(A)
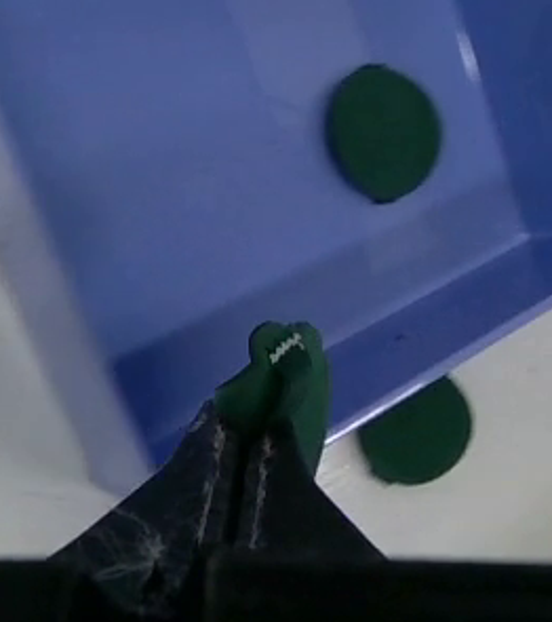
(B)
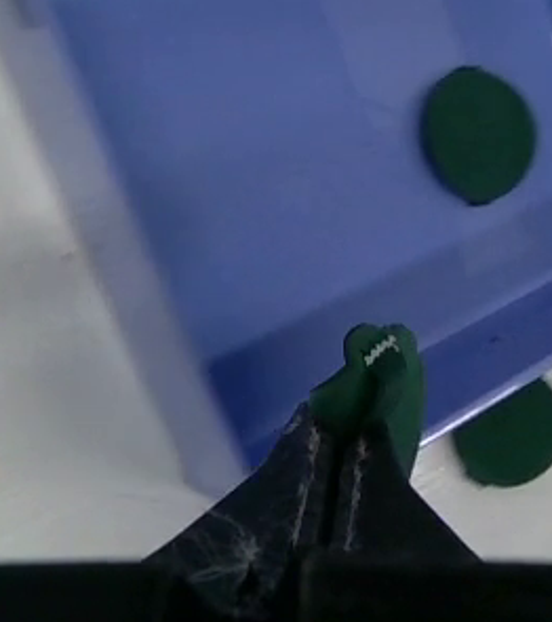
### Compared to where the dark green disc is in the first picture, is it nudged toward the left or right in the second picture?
right

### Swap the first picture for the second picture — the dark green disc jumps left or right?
right

